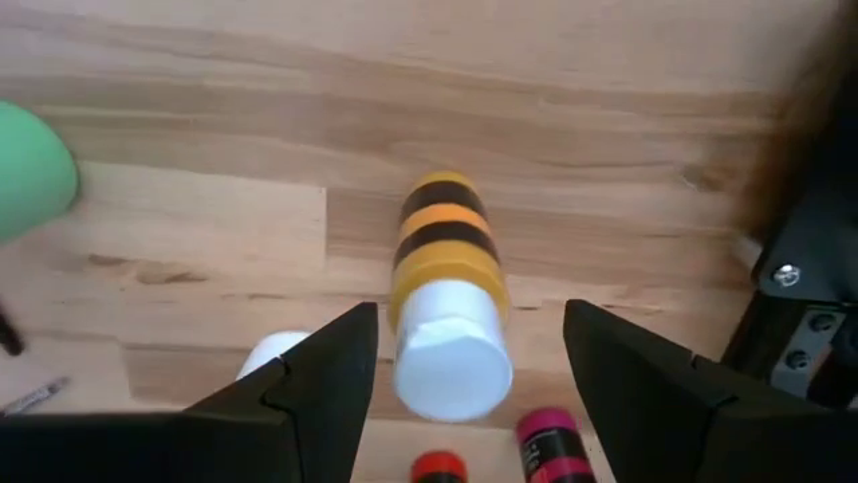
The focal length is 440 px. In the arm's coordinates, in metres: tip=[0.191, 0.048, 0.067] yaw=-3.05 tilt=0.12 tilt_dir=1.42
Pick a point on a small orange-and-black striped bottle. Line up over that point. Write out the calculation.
Small orange-and-black striped bottle: at (445, 287)
Where the gripper would land: (479, 315)
Offset right in the picture ~ -0.009 m
Offset up in the picture ~ 0.009 m
Picture right, in the arm's axes = (cos(yaw), sin(yaw)) = (cos(-3.05), sin(-3.05)) = (-0.996, -0.091)
Picture up, in the arm's axes = (-sin(yaw), cos(yaw)) = (0.091, -0.996)
Move = offset right * picture right + offset up * picture up = -0.009 * (-0.996, -0.091) + 0.009 * (0.091, -0.996) = (0.010, -0.008) m
Target = tip + move = (0.191, 0.048) + (0.010, -0.008) = (0.201, 0.040) m
Length of the move = sqrt(0.010**2 + (-0.008)**2) = 0.013 m
Already lined up (within 0.02 m)? 0.013 < 0.02, so yes
